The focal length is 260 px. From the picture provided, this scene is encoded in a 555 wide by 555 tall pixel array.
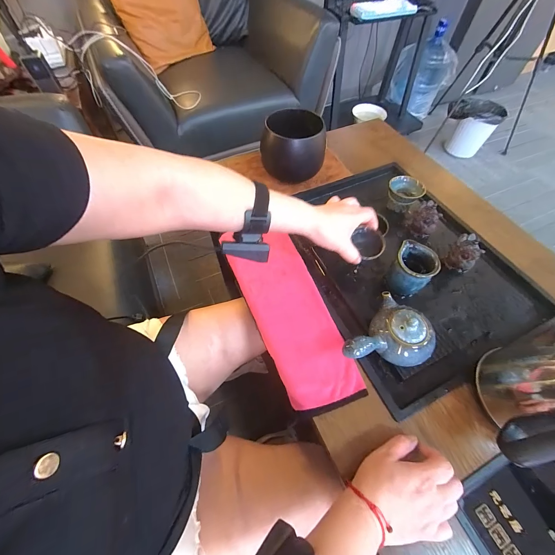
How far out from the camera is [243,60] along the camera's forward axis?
1353 millimetres

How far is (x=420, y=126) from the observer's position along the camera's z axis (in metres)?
1.623

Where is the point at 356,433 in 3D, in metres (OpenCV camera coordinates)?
(0.110, 0.217, 0.367)

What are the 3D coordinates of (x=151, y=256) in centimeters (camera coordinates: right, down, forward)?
(-51.3, -8.8, 107.3)

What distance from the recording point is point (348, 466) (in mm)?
345

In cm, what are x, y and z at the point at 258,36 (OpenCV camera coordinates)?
(-9.4, -121.9, 132.8)

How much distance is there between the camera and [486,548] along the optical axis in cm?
29.9

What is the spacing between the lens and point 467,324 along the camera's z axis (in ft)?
1.503

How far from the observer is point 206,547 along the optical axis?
1.123 feet

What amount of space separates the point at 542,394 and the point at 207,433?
41.9cm

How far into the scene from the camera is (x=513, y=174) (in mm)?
1460

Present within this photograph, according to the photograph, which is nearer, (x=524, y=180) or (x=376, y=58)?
(x=524, y=180)

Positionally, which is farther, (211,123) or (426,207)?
(211,123)

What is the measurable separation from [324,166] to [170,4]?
119.5 centimetres

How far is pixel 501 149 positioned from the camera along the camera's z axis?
1.561 meters

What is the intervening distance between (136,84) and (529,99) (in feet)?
8.216

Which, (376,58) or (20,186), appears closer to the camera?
(20,186)

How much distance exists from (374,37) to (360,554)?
7.266 feet

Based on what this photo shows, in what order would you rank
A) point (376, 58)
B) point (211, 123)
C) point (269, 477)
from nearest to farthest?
1. point (269, 477)
2. point (211, 123)
3. point (376, 58)

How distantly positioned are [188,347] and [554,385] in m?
0.525

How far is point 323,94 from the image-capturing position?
1.318m

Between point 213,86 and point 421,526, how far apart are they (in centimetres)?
171.2

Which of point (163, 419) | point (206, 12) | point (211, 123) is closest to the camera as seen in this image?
point (163, 419)
